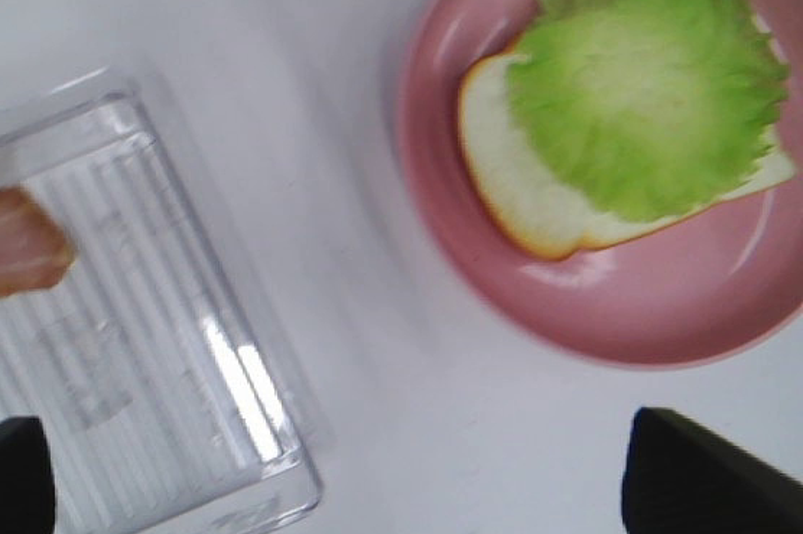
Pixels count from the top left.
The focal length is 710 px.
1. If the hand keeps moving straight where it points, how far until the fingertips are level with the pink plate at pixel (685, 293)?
20.7 cm.
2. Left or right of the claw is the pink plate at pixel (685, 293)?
Right.
